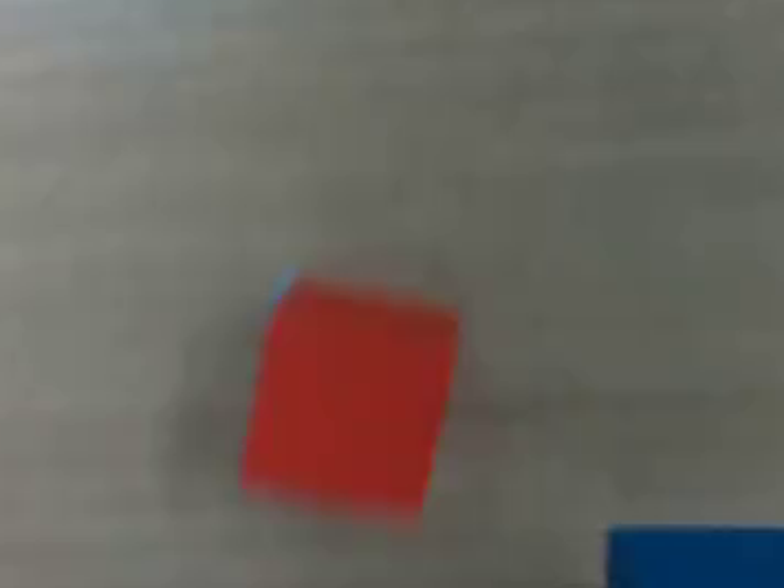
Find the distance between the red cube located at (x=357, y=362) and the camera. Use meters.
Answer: 0.178
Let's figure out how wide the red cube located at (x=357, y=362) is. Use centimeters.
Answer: 2.4
